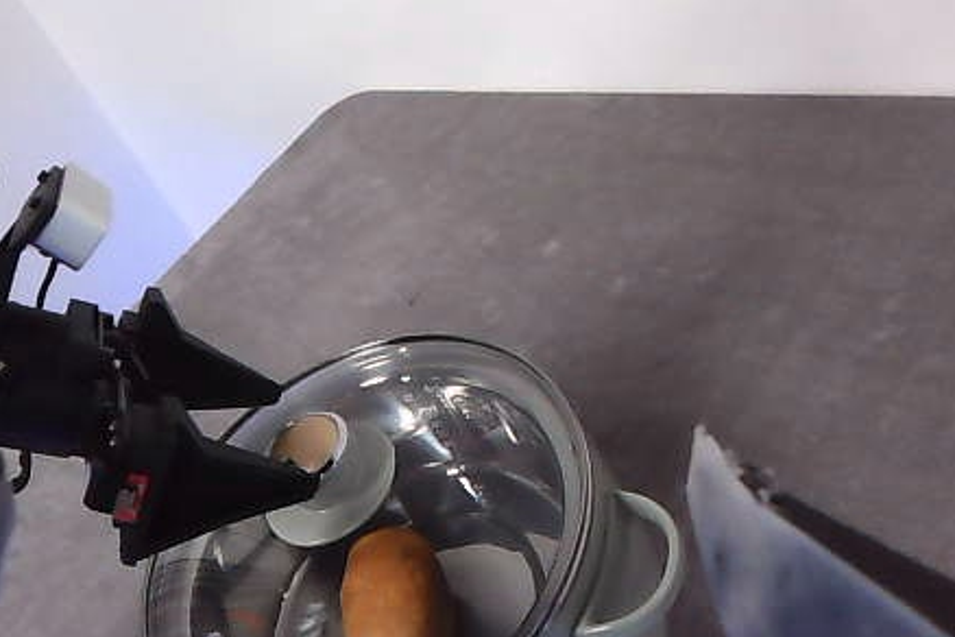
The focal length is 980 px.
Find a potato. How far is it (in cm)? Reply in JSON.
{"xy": [397, 607], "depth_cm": 47.4}
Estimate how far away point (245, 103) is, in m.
1.336
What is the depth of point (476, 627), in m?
0.556
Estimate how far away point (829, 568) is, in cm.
10.1
